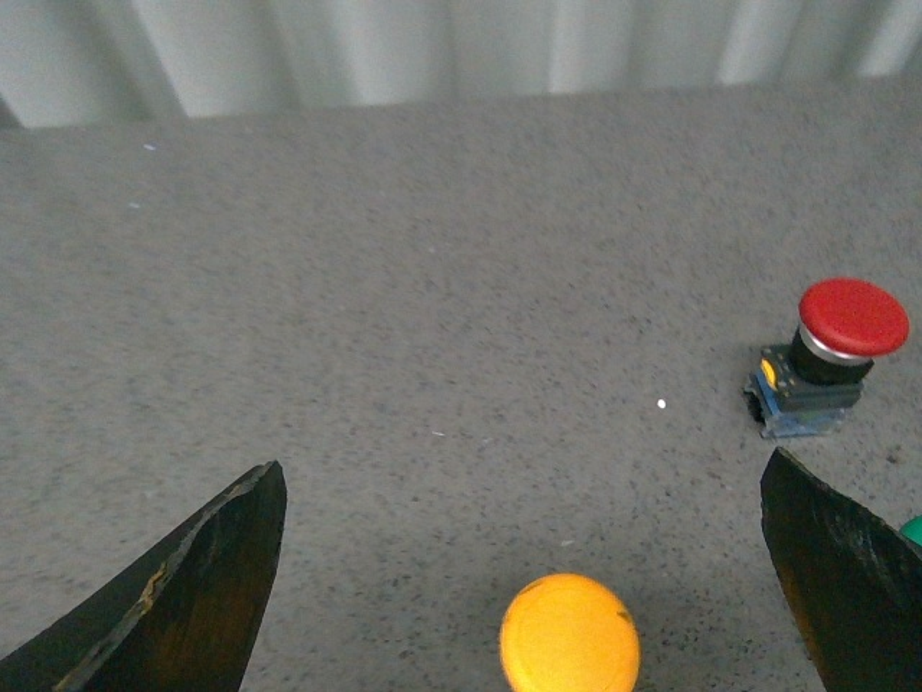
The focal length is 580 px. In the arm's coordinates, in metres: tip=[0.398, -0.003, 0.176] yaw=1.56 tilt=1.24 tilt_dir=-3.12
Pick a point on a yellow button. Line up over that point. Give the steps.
Yellow button: pixel (568, 637)
Spot straight below the gripper: (507, 614)
Gap right in the picture ≈ 0.016 m
Gap up in the picture ≈ -0.007 m
Picture right, in the arm's axes = (cos(yaw), sin(yaw)) = (cos(1.56), sin(1.56)) = (0.011, 1.000)
Picture up, in the arm's axes = (-sin(yaw), cos(yaw)) = (-1.000, 0.011)
Move = gap right × picture right + gap up × picture up = 0.016 × (0.011, 1.000) + (-0.007) × (-1.000, 0.011) = (0.007, 0.016) m
Target = tip + move = (0.398, -0.003) + (0.007, 0.016) = (0.405, 0.013) m
Distance to move = √(0.007² + 0.016²) = 0.017 m
Already lined up (within 0.02 m)? 0.017 < 0.02, so yes
